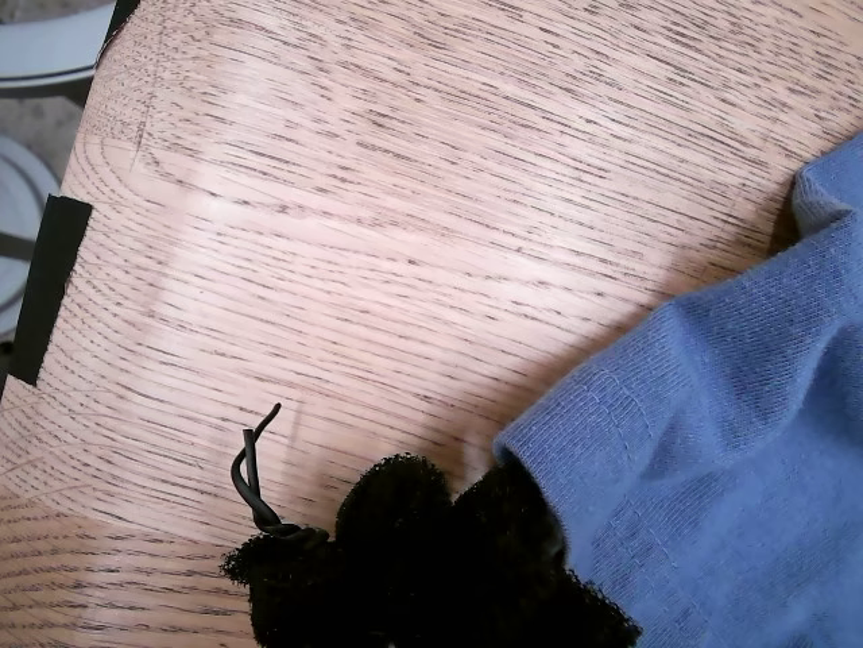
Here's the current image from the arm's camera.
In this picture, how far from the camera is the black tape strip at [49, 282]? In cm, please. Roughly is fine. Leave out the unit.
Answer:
8
